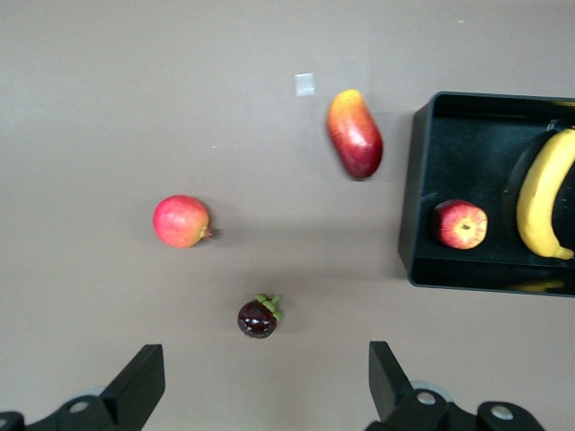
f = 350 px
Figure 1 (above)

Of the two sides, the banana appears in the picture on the right.
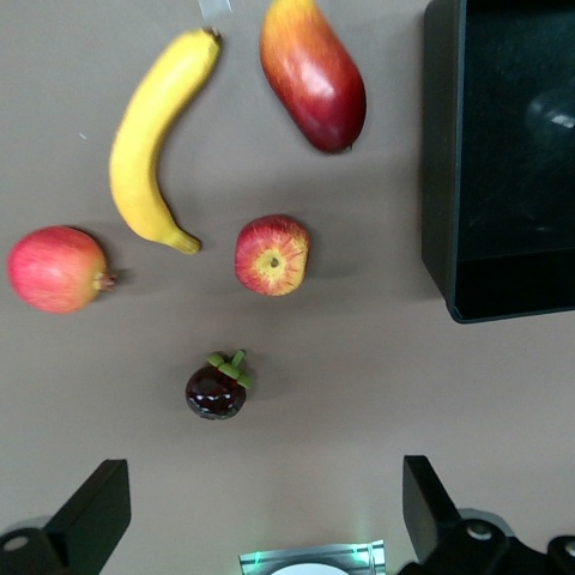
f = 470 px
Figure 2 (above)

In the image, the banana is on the left.
